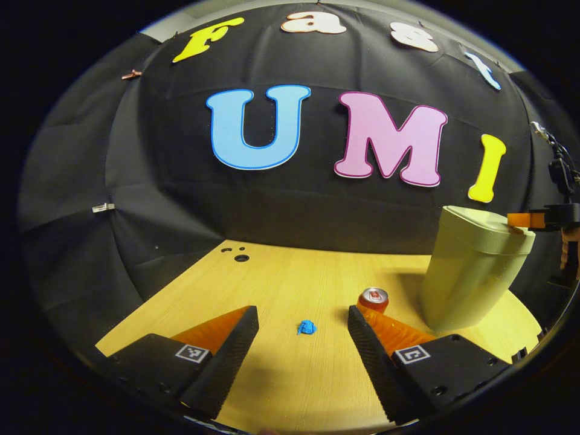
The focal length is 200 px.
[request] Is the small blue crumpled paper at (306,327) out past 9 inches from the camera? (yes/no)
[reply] yes
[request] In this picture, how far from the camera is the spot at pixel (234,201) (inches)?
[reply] 26.1
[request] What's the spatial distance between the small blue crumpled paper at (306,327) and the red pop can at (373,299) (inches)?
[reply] 5.9
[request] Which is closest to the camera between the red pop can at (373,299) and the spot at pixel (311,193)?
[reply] red pop can at (373,299)
